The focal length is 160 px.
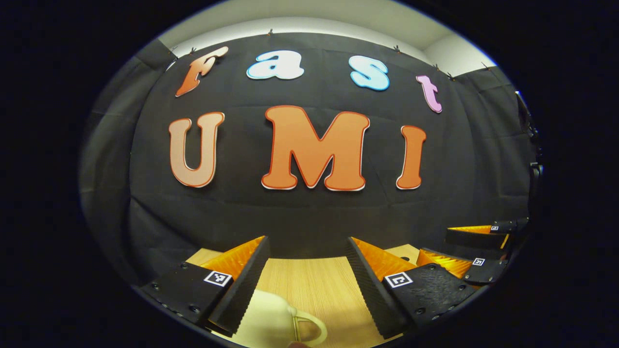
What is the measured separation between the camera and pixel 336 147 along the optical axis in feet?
1.75

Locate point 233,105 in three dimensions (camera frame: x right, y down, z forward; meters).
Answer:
(-0.280, -0.292, 0.478)

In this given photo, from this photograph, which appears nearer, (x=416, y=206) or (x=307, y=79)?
(x=307, y=79)

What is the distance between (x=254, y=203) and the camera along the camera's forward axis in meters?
0.53

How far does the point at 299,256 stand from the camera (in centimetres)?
59.5

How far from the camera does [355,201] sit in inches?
22.42

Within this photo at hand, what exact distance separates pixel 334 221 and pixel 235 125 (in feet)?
1.81

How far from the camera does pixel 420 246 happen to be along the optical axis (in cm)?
67.3

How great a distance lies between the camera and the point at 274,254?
579 millimetres

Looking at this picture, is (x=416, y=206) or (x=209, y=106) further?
(x=416, y=206)

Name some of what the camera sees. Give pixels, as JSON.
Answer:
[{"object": "looped handle", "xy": [309, 329]}]

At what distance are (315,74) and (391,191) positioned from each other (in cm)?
62.3

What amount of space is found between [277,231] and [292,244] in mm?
95

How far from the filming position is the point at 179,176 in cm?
47.9

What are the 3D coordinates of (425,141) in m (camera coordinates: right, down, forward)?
(0.547, -0.178, 0.570)

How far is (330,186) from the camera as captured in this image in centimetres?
54.9

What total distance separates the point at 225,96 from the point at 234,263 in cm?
63.1

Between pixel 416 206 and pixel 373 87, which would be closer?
pixel 373 87
